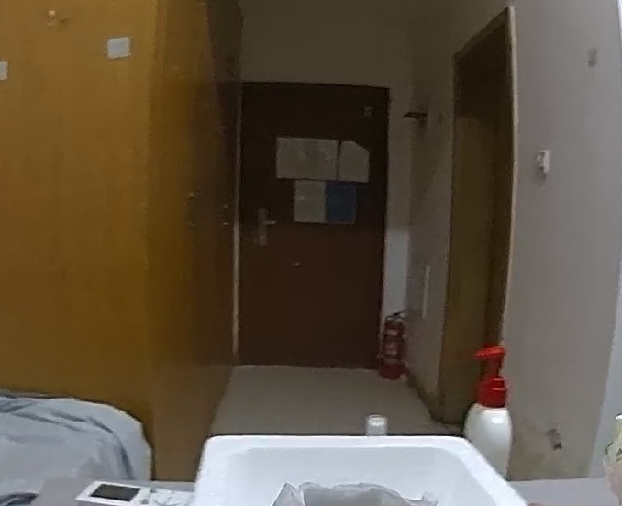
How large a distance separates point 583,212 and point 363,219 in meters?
2.436

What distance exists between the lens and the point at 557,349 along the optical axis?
1.728m

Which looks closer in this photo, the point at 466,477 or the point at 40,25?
the point at 466,477

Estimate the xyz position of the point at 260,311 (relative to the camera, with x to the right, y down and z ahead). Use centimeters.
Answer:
(-36.1, 41.7, 400.0)

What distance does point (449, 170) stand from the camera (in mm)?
3035

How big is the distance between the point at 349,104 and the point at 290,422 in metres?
2.278

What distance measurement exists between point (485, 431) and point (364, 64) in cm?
383.0

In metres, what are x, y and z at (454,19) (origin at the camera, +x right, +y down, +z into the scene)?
(0.808, -1.362, 2.966)

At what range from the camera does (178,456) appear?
1814mm

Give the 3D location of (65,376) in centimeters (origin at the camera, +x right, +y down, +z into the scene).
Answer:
(-68.5, 32.3, 144.4)

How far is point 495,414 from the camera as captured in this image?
46.6 centimetres

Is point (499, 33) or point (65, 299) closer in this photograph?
point (65, 299)

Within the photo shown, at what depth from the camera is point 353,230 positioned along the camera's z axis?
4.012m

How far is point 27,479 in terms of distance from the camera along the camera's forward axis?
1024 millimetres

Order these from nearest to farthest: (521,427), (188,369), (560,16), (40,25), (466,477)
1. (466,477)
2. (40,25)
3. (560,16)
4. (521,427)
5. (188,369)

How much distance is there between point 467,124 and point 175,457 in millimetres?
2183

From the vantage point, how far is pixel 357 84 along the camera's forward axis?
3963 millimetres

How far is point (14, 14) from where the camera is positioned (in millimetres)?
1383

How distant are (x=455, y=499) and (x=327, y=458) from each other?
84 mm

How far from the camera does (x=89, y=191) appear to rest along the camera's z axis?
1.422m

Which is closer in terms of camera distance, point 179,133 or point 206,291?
point 179,133

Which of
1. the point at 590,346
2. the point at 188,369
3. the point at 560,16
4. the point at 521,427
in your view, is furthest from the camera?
the point at 188,369

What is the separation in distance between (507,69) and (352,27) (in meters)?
2.007
